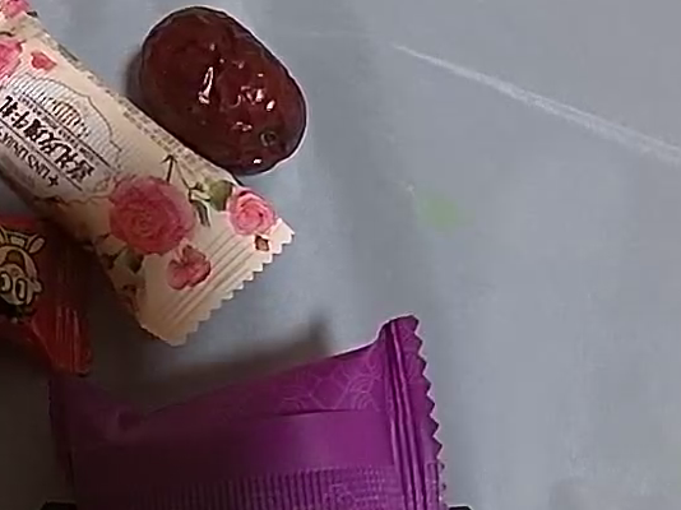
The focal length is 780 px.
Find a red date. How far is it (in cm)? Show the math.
Position in the image: (222, 88)
Opposite edges: (182, 142), (262, 42)
Span in the image = sqrt((262 - 182)^2 + (142 - 42)^2) = 128 px
Real span: about 2.2 cm
Depth = focal length * real span / span in the image = 780 * 2.2 / 128 = 13.4 cm
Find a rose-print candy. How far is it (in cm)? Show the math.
Position in the image: (107, 165)
Opposite edges: (41, 214), (139, 110)
Span in the image = sqrt((139 - 41)^2 + (214 - 110)^2) = 143 px
Real span: about 2.4 cm
Depth = focal length * real span / span in the image = 780 * 2.4 / 143 = 13.1 cm
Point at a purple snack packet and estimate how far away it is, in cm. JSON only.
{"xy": [273, 509], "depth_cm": 9.4}
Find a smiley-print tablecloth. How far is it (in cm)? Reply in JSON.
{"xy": [656, 190], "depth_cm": 14.5}
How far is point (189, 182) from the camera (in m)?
0.126
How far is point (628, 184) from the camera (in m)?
0.144
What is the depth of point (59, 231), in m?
0.126
